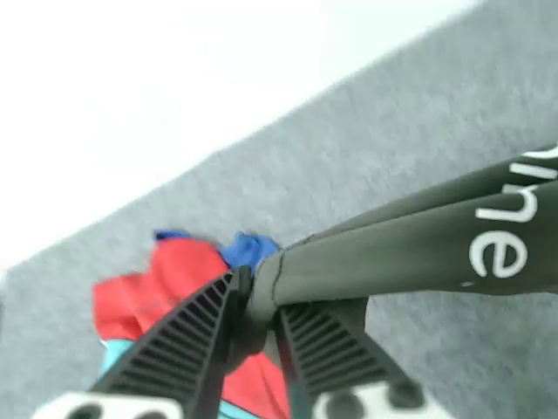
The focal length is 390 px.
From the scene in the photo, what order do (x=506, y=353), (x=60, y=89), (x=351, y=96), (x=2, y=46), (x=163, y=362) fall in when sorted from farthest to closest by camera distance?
1. (x=351, y=96)
2. (x=60, y=89)
3. (x=2, y=46)
4. (x=506, y=353)
5. (x=163, y=362)

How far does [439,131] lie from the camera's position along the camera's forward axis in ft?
1.434

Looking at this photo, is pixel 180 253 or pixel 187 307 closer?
pixel 187 307

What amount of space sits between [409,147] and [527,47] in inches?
6.88

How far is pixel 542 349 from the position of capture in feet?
1.012

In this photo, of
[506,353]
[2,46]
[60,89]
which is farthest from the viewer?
[60,89]

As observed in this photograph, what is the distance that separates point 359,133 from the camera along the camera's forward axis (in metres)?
0.478

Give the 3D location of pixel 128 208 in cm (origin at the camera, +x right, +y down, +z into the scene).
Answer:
(-21.9, -0.3, 57.9)

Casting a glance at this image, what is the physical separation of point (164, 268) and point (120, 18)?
26.2cm

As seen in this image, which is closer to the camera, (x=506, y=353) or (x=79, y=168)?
(x=506, y=353)

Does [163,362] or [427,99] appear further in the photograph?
[427,99]

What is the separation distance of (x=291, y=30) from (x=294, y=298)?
0.430 meters

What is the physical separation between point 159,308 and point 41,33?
11.74 inches

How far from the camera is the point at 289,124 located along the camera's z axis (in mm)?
531

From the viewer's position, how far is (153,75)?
455 millimetres

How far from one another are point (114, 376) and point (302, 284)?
50mm

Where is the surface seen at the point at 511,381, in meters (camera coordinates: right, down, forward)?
(0.183, 0.134, 0.307)

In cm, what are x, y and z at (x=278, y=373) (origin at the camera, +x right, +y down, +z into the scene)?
(0.1, 14.2, 34.4)

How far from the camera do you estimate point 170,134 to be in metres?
0.523

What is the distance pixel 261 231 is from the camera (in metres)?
0.465

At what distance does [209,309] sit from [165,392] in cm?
3.1

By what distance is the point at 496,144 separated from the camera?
404 mm

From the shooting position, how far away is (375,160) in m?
0.452
